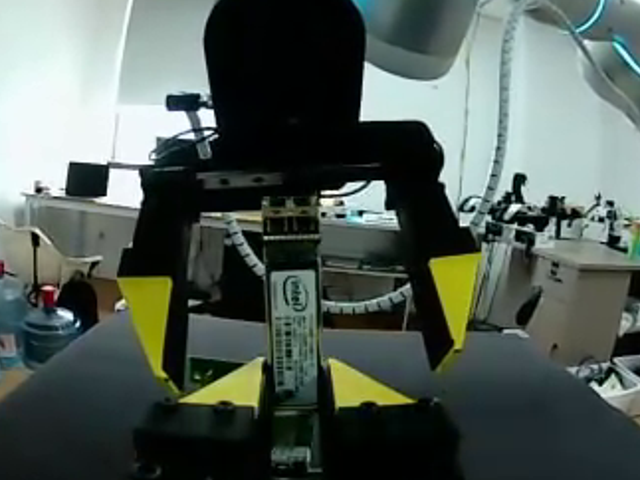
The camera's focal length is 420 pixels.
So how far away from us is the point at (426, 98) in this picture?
288 cm
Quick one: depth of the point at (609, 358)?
172 cm
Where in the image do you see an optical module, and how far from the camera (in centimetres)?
(290, 304), 11 cm
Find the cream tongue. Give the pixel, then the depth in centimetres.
I can't find the cream tongue in this picture.
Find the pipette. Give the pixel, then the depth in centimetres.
There isn't a pipette in this view.
